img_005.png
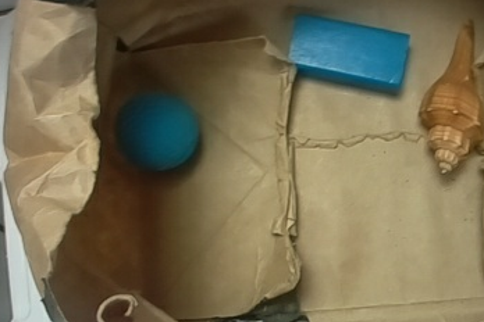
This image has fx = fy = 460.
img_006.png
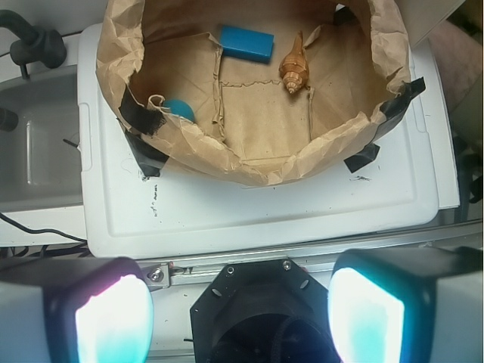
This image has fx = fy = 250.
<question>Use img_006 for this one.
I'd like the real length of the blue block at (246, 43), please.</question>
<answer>Measured end to end, the blue block at (246, 43) is approximately 0.064 meters.</answer>
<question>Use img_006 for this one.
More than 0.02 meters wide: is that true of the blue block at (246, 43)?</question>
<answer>Yes</answer>
